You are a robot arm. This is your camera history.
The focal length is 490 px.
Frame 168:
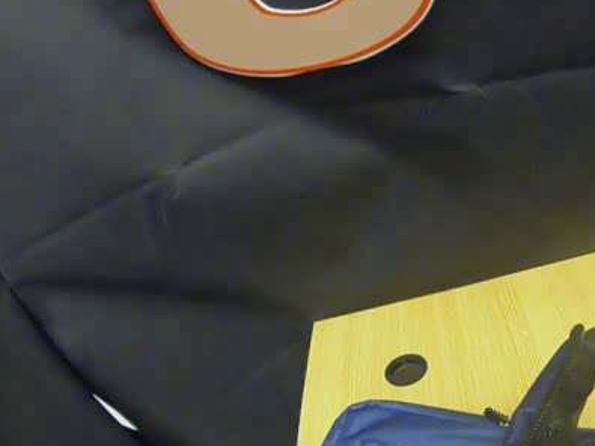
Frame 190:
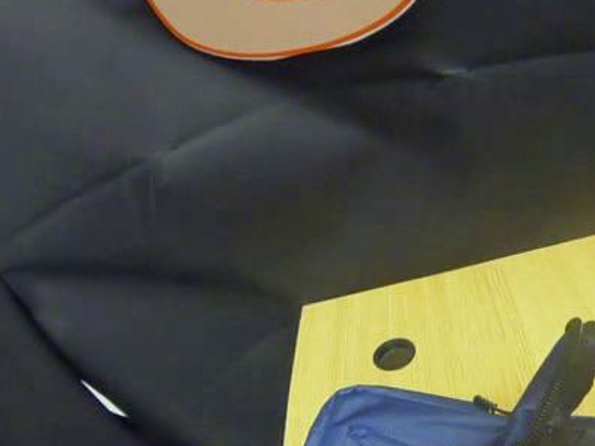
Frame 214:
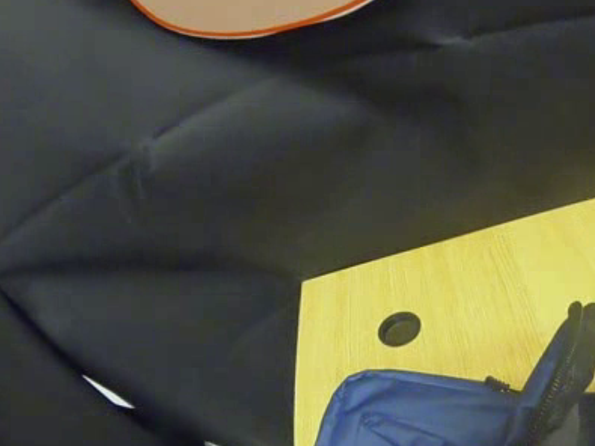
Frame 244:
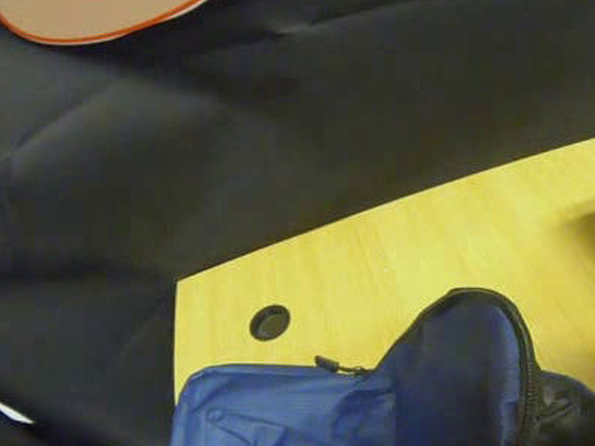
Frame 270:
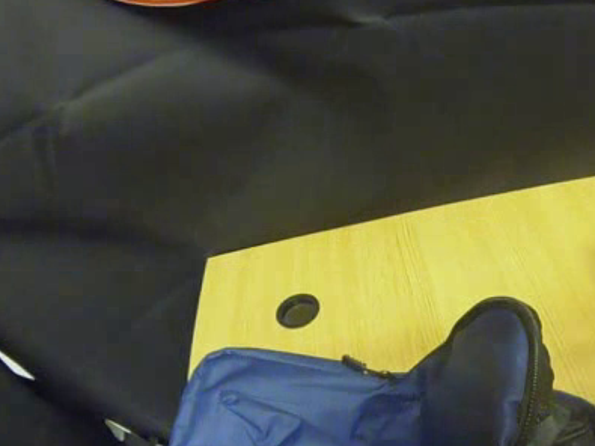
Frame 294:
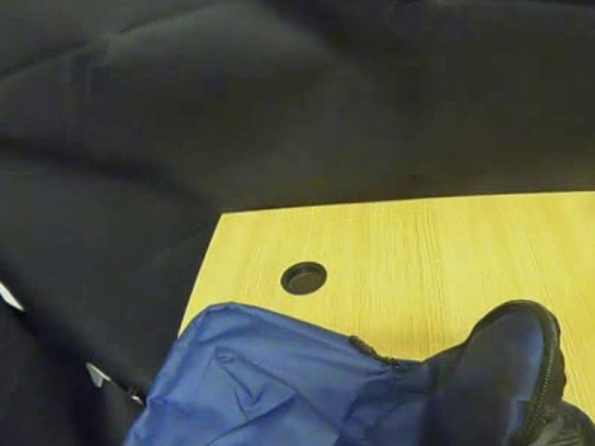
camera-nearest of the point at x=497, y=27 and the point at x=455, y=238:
point at x=497, y=27
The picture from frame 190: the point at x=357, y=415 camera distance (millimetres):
399
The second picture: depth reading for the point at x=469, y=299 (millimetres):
626
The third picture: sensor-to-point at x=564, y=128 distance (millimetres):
507
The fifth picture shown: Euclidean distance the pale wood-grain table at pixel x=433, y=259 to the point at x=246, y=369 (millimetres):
312
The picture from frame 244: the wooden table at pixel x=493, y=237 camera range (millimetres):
584
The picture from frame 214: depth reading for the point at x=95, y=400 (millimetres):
632
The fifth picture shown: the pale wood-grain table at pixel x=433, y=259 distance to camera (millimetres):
604
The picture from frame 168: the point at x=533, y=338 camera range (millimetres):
534
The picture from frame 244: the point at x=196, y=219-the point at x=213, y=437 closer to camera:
point at x=213, y=437
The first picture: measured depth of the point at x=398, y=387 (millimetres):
573
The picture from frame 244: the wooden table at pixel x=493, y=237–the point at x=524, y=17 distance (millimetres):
321
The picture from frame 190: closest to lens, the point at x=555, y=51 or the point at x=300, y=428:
point at x=555, y=51
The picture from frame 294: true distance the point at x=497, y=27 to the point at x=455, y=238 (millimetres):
309
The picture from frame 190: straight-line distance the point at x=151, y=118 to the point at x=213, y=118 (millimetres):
73
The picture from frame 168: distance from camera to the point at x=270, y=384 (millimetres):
777
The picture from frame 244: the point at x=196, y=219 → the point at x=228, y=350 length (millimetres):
202
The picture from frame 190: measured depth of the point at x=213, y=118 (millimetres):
537
